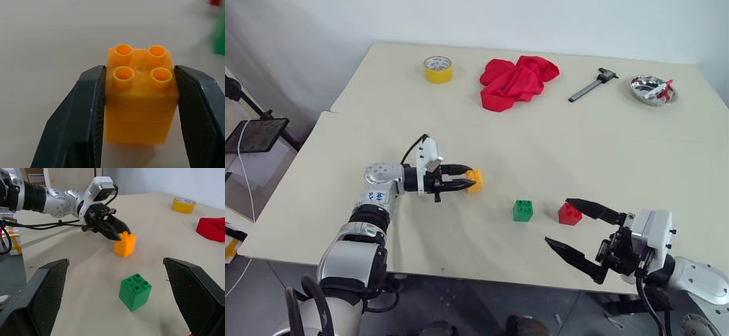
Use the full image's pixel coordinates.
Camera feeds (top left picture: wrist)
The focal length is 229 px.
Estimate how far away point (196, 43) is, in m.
0.192
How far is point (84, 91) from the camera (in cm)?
7.4
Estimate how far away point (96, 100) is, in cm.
7.2
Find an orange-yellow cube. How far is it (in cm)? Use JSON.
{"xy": [139, 99], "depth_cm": 9.3}
